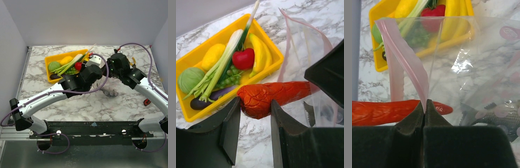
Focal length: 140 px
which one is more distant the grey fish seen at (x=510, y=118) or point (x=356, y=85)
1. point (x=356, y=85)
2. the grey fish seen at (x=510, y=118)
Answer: 1
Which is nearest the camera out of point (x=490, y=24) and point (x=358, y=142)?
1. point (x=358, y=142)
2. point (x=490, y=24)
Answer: 1
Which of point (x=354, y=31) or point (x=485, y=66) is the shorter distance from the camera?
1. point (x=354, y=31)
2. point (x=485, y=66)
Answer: 2
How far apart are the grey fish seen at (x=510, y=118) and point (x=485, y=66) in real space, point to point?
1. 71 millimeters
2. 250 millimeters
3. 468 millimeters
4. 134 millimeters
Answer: 4
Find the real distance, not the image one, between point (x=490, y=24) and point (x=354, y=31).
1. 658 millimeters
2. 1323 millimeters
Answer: 1
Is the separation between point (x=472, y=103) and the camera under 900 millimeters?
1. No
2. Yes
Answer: 2
